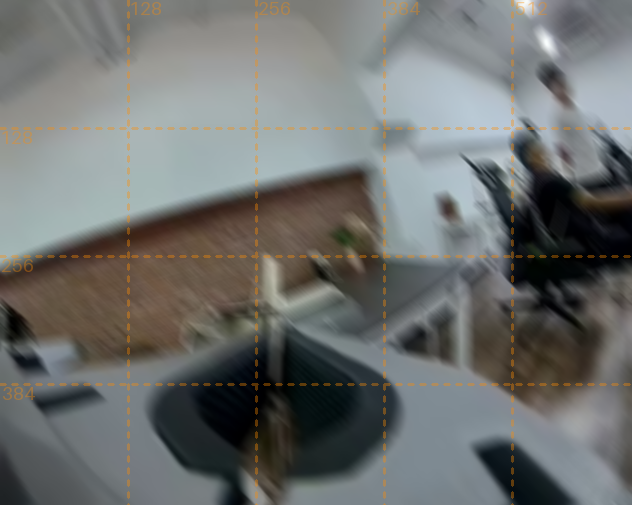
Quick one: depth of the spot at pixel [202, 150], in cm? 99.4
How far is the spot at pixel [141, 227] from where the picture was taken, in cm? 98.1
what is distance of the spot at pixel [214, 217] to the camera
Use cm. 116.1
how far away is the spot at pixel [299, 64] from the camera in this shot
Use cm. 122.3
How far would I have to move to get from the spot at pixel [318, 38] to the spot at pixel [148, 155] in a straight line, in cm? 179.4
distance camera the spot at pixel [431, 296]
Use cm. 72.6
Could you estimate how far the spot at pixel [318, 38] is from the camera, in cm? 129.3
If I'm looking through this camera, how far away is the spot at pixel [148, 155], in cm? 86.7
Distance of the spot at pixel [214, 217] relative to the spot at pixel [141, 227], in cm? 48.4
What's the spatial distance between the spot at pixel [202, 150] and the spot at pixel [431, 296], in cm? 136.2
